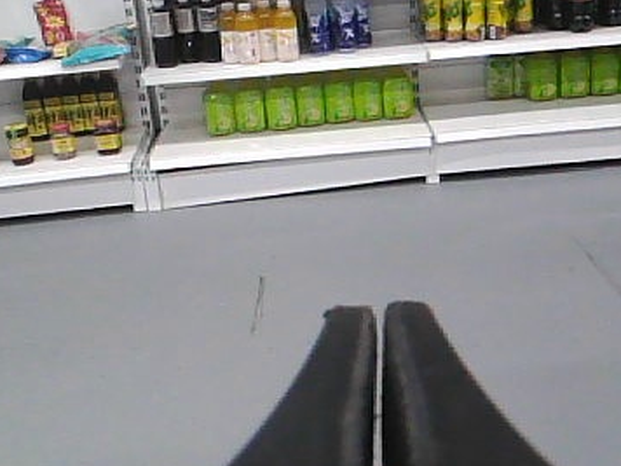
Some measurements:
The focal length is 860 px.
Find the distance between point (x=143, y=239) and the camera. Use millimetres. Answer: 2564 mm
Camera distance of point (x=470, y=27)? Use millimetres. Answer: 2677 mm
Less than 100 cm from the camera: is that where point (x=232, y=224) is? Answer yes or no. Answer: no
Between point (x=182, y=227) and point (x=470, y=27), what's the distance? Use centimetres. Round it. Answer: 110 cm
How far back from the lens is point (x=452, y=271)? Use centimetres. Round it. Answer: 220 cm
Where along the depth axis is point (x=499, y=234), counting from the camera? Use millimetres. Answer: 2373 mm
